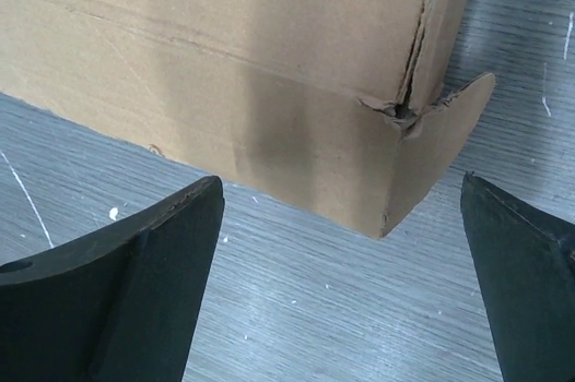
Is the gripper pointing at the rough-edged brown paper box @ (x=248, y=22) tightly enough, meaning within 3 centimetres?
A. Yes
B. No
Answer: B
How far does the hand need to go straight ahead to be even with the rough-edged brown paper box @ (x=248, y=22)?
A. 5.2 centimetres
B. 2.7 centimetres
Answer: B
